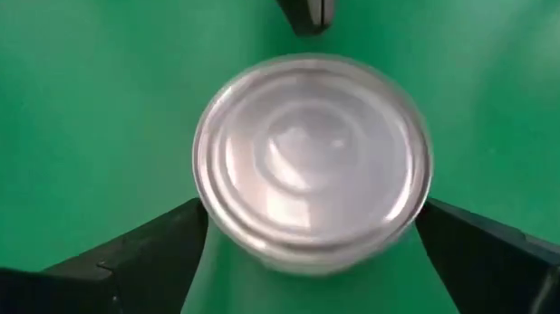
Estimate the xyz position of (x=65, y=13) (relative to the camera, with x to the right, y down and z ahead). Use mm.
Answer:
(-141, -95, 196)

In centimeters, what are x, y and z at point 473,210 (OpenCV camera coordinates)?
(8.5, 2.3, 12.7)

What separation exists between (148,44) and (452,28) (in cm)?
18.4

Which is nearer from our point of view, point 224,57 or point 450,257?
point 450,257

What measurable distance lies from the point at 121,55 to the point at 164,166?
82mm

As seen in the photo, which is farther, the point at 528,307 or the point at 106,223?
the point at 106,223

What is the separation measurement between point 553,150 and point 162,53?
0.21 m

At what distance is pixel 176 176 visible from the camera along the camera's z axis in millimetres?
140

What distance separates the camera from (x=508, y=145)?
0.459 feet

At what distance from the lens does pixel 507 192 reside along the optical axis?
0.426 ft

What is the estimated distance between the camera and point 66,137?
0.500 feet

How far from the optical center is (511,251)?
0.215 ft

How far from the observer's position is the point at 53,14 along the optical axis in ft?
0.64

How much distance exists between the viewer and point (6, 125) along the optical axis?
157 millimetres

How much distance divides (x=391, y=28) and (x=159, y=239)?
173 millimetres

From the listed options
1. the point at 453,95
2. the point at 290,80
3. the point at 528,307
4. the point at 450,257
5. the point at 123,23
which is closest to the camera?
the point at 528,307

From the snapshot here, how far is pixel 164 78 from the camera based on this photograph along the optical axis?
0.549 feet

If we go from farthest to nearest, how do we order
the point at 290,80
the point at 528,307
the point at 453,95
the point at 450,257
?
the point at 453,95, the point at 290,80, the point at 450,257, the point at 528,307

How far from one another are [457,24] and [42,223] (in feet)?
0.80

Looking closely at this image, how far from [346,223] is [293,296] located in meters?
0.05

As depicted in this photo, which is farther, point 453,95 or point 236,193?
point 453,95

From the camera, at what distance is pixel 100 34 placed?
0.608ft

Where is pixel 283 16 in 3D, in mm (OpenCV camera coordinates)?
(2, -88, 185)
